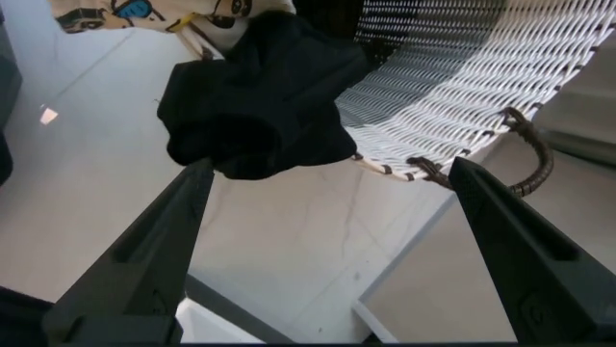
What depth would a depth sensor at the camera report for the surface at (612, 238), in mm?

716 millimeters.

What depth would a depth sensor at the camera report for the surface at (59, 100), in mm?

494 millimeters.

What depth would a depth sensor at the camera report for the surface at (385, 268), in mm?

997 millimeters.

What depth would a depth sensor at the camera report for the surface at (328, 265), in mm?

890 millimeters.

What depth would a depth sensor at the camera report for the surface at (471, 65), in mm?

398 millimeters.

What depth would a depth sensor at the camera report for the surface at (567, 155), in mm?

852 millimeters.

